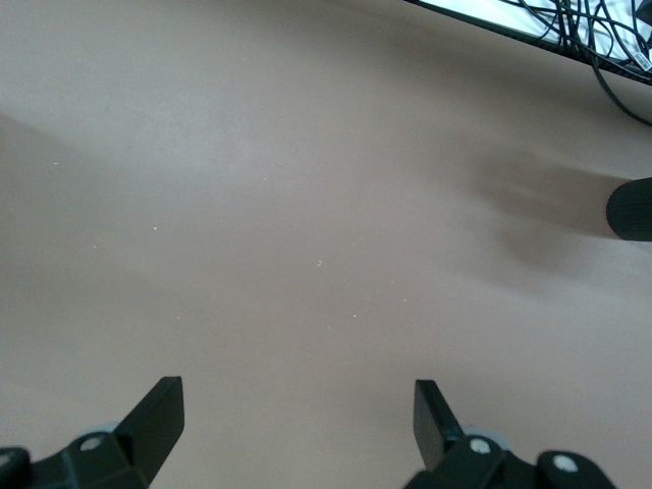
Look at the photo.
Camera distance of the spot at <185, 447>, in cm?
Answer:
Looks like 64.1 cm.
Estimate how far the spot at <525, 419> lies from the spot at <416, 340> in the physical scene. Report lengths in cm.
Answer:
Somewhere around 22.1 cm.
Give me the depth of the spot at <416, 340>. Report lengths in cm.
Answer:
It's about 62.8 cm away.
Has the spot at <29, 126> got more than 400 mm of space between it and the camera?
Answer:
yes
